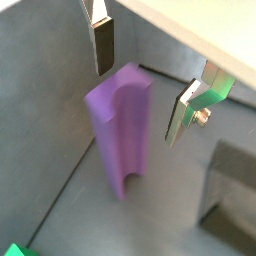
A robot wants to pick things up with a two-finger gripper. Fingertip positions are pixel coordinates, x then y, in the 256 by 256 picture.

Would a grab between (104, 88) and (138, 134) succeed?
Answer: Yes

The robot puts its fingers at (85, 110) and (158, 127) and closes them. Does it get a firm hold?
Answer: Yes

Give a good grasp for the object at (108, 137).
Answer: [[86, 118], [156, 109]]

